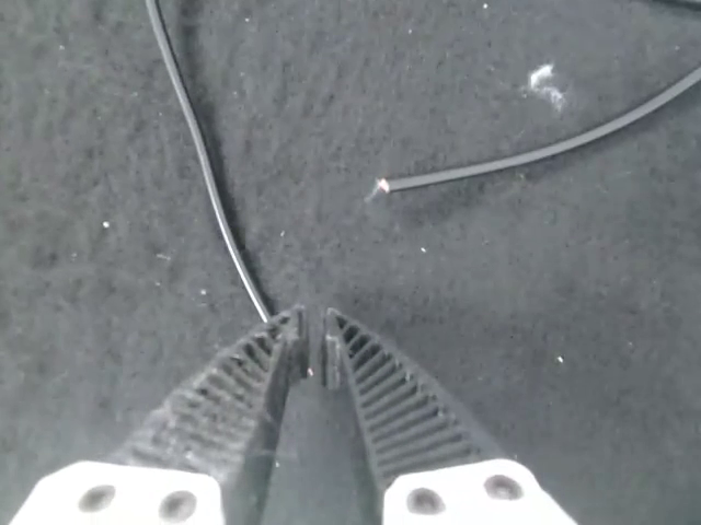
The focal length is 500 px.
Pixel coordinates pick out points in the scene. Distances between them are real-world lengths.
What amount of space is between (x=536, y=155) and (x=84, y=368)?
0.134 m

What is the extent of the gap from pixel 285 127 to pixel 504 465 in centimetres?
10.0

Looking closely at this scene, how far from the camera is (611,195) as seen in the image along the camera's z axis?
133 millimetres

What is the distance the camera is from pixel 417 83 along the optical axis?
0.450 feet

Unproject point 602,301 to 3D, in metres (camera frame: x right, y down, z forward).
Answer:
(0.068, 0.012, 0.132)

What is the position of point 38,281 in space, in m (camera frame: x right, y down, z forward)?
(-0.083, 0.007, 0.136)

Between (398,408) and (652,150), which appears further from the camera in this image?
(652,150)

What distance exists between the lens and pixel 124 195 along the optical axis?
0.137m

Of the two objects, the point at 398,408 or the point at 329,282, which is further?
the point at 329,282

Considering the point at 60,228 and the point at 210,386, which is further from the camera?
the point at 60,228

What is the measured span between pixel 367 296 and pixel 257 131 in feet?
0.179

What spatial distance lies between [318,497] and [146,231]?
85 millimetres

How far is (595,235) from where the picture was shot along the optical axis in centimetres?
13.3

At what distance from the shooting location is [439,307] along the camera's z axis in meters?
0.133

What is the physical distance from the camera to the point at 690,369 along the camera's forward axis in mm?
130

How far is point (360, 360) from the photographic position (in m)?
0.107

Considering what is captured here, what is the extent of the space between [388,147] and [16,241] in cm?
10.5

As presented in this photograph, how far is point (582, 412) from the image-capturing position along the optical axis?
13.1 centimetres

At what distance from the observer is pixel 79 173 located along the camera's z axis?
138 mm

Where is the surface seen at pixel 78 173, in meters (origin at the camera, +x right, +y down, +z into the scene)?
(-0.074, -0.023, 0.138)

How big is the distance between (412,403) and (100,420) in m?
0.089
